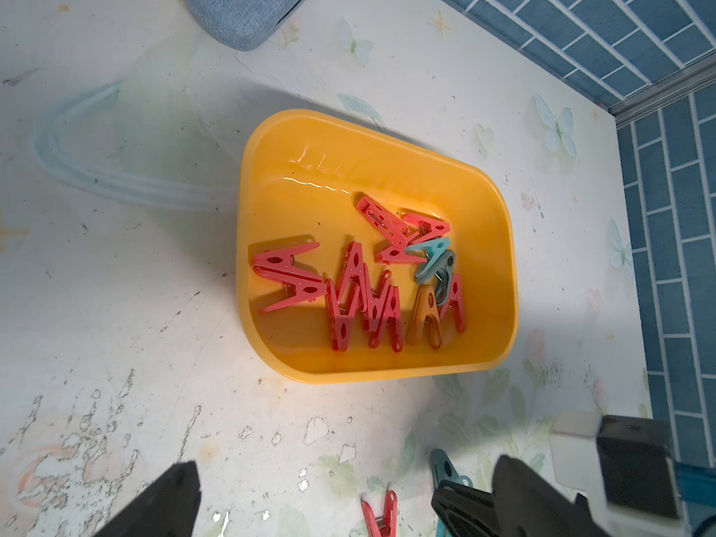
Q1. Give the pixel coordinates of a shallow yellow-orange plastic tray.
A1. <295, 189>

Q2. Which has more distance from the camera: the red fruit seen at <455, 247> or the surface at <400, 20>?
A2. I can't find the red fruit in this picture.

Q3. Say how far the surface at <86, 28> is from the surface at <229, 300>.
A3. Roughly 0.193 m

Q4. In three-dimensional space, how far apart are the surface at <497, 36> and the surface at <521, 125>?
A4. Roughly 0.137 m

